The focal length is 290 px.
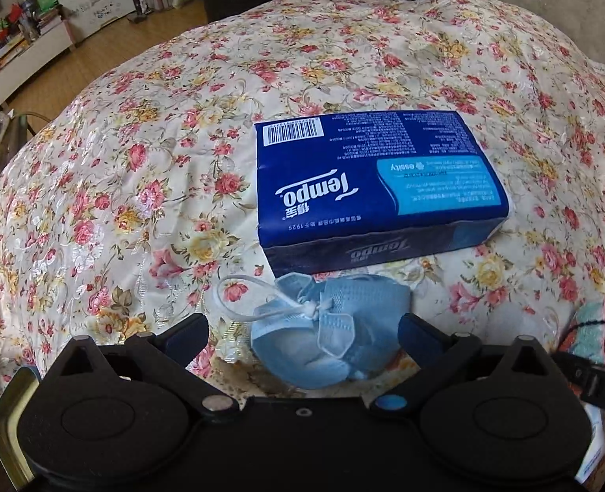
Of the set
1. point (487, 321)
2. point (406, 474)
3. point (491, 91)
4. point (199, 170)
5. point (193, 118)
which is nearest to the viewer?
point (406, 474)

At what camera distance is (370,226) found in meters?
0.150

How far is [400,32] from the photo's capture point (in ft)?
1.030

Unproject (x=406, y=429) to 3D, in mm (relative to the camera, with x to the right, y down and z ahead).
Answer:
(22, 39, 51)

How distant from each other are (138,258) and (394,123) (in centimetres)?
20.6

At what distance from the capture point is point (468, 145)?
0.165m

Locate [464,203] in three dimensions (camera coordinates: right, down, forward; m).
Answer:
(0.092, -0.024, 0.148)

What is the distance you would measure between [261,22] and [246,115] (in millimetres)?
245

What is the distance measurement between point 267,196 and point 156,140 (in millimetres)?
161

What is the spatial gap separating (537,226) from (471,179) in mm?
115

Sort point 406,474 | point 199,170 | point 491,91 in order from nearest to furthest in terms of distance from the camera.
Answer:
point 406,474 < point 199,170 < point 491,91

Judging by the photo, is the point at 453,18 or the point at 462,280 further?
the point at 453,18

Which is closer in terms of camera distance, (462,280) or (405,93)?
(462,280)

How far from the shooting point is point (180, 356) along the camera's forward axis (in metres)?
0.105

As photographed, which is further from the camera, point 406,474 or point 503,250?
point 503,250

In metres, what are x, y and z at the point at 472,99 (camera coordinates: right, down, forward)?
(0.201, -0.174, 0.274)

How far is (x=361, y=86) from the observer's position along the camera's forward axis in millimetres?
273

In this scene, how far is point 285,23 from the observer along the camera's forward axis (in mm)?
353

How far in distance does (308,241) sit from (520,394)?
121 mm

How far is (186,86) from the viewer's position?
29.3 centimetres

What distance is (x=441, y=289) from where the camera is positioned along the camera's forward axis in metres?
0.183

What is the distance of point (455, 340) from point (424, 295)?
95mm

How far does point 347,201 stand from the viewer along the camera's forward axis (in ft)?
0.496
